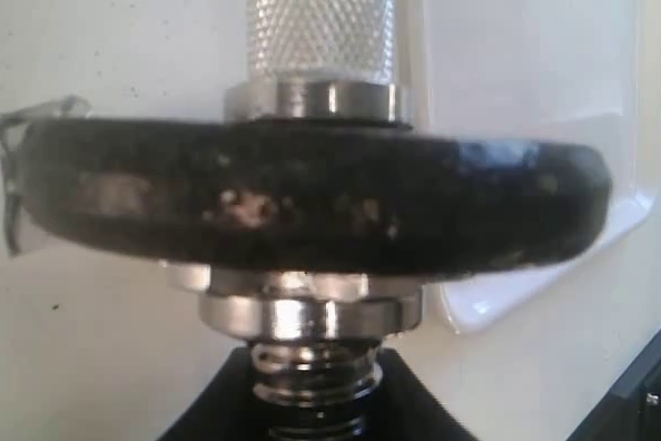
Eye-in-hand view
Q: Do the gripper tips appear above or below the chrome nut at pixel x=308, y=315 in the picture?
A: below
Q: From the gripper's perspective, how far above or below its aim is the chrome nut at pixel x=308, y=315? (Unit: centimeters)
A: 3.6 cm up
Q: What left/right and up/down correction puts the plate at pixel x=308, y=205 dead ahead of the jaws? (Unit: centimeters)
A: 0.1 cm left; 5.6 cm up
